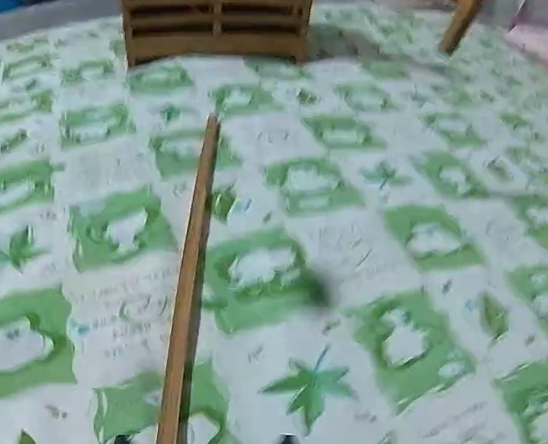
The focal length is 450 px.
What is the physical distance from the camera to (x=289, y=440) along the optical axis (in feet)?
0.371

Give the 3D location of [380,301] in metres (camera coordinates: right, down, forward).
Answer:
(0.042, 0.030, 0.171)

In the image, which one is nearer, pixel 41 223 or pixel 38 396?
pixel 38 396

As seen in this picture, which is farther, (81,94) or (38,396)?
(81,94)

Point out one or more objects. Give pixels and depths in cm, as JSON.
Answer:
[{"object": "slatted wooden utensil holder", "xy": [216, 6], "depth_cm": 31.0}, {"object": "thin wooden chopstick", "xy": [188, 293], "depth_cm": 15.6}]

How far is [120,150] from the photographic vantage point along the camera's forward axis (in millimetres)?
226

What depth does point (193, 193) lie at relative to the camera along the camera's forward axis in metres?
0.205

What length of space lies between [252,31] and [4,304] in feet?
0.905

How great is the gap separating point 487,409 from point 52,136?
0.252 meters

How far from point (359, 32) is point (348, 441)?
0.426 metres

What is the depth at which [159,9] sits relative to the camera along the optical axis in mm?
304

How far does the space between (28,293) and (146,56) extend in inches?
9.12

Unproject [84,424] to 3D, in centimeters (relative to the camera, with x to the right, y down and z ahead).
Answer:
(-5.7, 5.9, 11.6)

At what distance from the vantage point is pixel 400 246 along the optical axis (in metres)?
0.199

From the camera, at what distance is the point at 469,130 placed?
308 millimetres

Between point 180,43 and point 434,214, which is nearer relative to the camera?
point 434,214

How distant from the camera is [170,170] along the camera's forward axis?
21.7cm

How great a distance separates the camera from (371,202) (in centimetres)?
22.0
